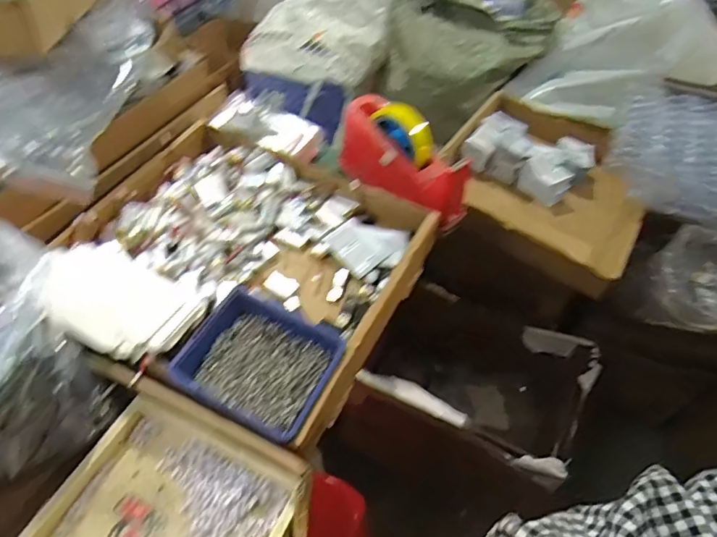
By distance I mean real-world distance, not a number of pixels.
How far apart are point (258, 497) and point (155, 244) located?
0.31 m

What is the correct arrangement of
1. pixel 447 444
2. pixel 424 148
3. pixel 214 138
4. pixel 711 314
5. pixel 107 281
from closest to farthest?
pixel 107 281 < pixel 424 148 < pixel 214 138 < pixel 711 314 < pixel 447 444

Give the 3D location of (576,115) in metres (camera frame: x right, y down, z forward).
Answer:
(0.588, -0.413, 1.396)

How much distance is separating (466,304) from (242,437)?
72.6cm

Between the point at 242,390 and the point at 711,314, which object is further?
the point at 711,314

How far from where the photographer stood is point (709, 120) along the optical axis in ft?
3.17

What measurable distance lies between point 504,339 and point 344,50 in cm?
87.7

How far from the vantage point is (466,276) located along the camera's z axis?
108.4 cm

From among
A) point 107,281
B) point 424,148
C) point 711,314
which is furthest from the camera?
point 711,314

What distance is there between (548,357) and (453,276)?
266 mm

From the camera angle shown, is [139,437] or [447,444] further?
[447,444]

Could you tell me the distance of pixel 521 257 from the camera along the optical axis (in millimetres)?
886

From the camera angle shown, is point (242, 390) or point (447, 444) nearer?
point (242, 390)

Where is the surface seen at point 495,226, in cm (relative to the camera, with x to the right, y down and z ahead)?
(23.0, -7.1, 86.8)

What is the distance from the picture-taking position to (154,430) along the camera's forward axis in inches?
20.42

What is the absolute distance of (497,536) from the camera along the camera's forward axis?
0.994 ft

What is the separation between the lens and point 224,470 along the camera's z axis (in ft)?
1.61

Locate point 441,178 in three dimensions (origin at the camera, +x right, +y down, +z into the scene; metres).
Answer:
(0.102, -0.111, 0.635)

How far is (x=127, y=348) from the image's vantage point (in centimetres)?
50.7

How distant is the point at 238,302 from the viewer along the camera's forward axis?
1.880 feet

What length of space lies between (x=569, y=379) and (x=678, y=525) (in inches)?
33.85

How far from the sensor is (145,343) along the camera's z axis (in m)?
0.52

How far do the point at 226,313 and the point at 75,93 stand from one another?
0.975 feet
